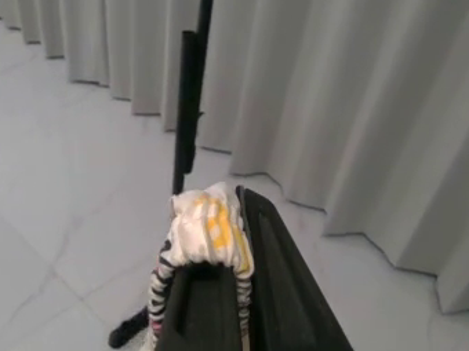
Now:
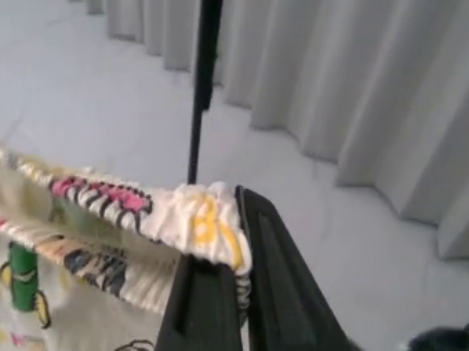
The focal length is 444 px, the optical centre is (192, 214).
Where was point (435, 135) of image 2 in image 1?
[431, 184]
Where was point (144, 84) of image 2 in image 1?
[112, 132]
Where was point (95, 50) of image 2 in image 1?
[58, 96]
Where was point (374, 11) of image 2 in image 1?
[359, 56]
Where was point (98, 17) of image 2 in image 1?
[58, 61]
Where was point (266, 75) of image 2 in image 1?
[244, 121]
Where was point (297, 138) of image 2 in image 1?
[280, 184]
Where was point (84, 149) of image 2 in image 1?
[49, 208]
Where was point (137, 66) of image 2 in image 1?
[104, 113]
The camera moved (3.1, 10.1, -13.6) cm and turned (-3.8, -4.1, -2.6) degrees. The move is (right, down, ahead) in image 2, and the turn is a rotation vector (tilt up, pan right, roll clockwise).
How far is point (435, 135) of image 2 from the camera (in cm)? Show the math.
Same point in image 1: (431, 184)
Lens distortion: small
With the camera's turn undone = (431, 184) rotated by (3.8, 4.1, 2.6) degrees = (477, 164)
Parallax in x = 477 - 435 = 42 px
Pixels from centre = 477 - 192 = 285 px
Depth = (focal length * move right - pixels from centre * move ahead) / parallax = (444 * 3.1 - 285 * (-13.6)) / 42 = (1376.4 - (-3876)) / 42 = 5252.4 / 42 = 125.1 cm
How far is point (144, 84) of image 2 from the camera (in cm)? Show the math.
Same point in image 1: (112, 132)
Lens distortion: small
With the camera's turn undone = (112, 132) rotated by (3.8, 4.1, 2.6) degrees = (148, 99)
Parallax in y = 99 - 84 = 15 px
Pixels from centre = 99 - 214 = -115 px
Depth = (focal length * move down - pixels from centre * move ahead) / parallax = (444 * 10.1 - (-115) * (-13.6)) / 15 = (4484.4 - 1564) / 15 = 2920.4 / 15 = 194.7 cm
